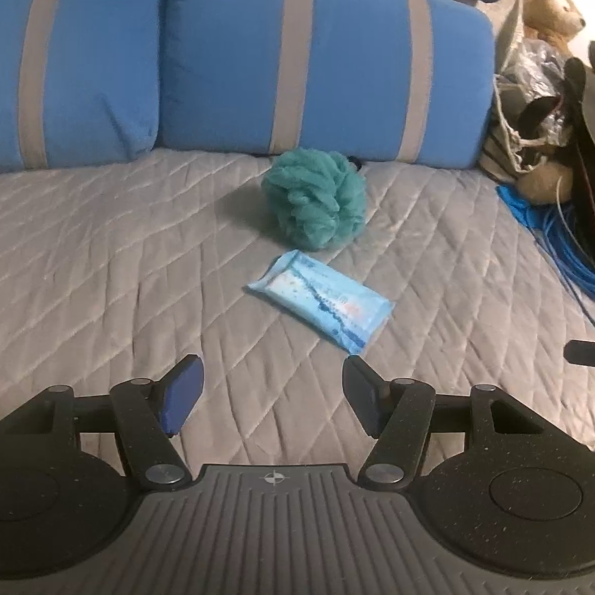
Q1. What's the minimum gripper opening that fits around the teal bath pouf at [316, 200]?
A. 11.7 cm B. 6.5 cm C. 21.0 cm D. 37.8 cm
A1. A

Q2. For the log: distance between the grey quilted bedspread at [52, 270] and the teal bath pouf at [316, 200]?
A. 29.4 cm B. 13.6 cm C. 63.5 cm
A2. A

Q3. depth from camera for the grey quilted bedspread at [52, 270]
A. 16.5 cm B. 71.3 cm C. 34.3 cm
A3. C

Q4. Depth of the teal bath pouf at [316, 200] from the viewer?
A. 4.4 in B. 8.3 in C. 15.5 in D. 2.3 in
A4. C

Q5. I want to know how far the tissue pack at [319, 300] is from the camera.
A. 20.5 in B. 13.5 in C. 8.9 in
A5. B

